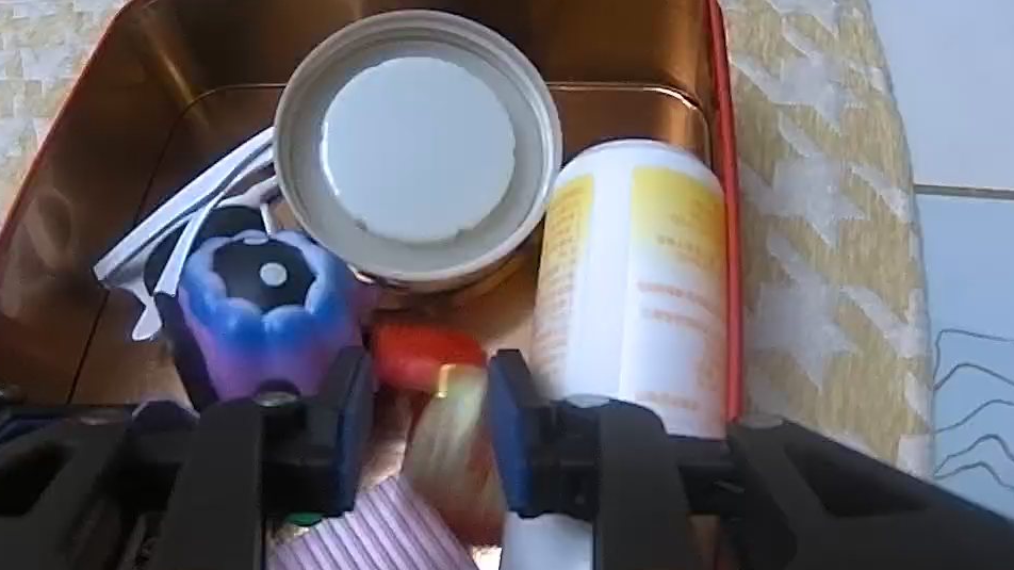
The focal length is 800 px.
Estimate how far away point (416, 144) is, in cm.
21.1
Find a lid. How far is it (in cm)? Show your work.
Pixel: (414, 129)
Edges: (277, 147), (560, 147)
Size in the image = 560 - 277 = 283 px
Actual size ≈ 7.5 cm
Distance from the camera = focal length * actual size / size in the image = 800 * 7.5 / 283 = 21.2 cm
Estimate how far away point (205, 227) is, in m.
0.205
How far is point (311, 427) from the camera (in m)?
0.099
